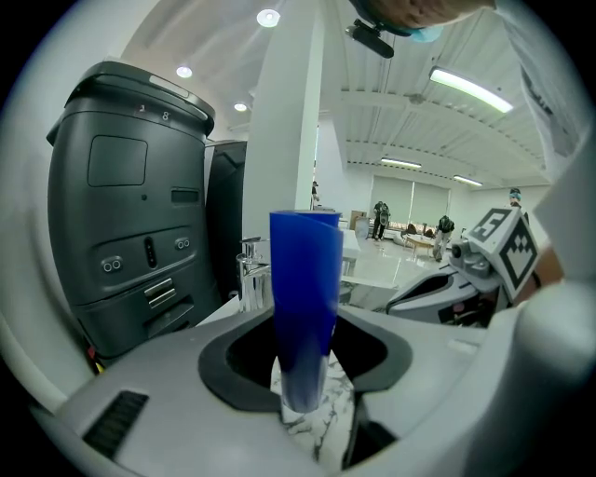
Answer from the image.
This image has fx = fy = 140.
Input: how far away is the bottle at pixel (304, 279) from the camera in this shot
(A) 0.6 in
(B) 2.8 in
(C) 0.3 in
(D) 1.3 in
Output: B
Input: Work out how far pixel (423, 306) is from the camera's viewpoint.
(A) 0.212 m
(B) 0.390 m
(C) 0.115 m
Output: C
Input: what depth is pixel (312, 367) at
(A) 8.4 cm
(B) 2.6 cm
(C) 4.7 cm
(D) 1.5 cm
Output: A
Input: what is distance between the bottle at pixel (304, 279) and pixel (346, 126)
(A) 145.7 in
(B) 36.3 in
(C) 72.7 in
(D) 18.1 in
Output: A
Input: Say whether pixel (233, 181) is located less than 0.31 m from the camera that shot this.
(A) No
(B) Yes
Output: A
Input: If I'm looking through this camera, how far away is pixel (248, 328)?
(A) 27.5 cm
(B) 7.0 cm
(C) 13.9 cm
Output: B
